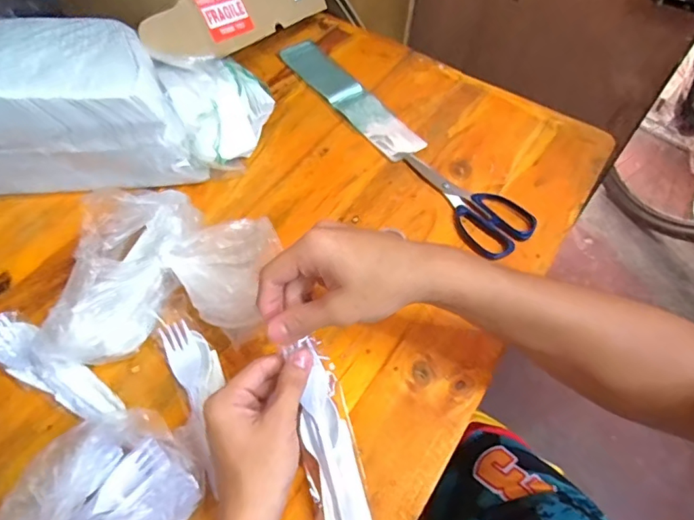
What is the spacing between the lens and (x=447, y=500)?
0.55 meters

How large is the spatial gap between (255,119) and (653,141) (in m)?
1.48

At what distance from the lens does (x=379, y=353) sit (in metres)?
0.46

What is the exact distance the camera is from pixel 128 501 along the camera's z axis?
1.172ft

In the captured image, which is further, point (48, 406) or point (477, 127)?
point (477, 127)

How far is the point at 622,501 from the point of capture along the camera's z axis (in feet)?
3.45

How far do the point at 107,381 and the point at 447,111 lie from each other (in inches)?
19.64

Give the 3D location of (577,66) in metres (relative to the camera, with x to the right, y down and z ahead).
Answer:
(0.387, -0.326, 0.827)

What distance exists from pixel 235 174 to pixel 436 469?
371mm

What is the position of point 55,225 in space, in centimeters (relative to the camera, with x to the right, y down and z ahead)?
(-31.9, -3.8, 53.4)

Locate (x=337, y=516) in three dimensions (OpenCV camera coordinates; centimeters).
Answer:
(-0.7, 18.8, 36.3)

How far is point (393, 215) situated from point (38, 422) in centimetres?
38.5

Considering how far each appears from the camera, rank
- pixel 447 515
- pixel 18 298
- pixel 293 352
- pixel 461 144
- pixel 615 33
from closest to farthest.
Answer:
1. pixel 293 352
2. pixel 18 298
3. pixel 447 515
4. pixel 461 144
5. pixel 615 33

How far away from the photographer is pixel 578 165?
0.60 meters

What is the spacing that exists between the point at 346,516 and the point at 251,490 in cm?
7.8

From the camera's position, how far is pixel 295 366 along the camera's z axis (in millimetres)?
372

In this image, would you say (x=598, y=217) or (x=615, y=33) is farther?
(x=598, y=217)

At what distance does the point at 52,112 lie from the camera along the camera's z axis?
450 mm

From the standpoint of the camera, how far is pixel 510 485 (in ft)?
1.75

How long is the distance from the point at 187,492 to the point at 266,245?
0.23m

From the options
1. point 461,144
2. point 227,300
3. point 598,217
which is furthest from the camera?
point 598,217

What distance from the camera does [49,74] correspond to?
44.6 centimetres
